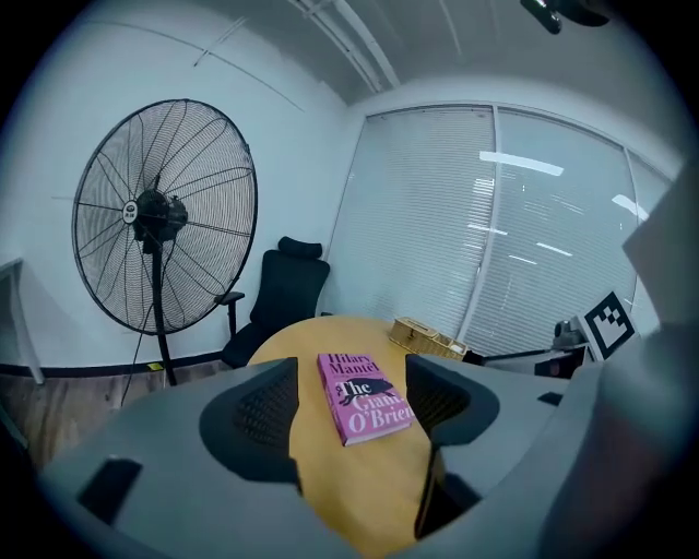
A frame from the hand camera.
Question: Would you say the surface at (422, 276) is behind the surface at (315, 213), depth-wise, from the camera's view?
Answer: no

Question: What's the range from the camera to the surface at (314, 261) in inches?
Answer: 48.6 in

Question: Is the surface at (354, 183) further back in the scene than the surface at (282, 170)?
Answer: yes

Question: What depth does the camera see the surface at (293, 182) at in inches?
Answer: 43.2 in

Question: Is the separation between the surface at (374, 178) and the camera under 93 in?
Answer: yes

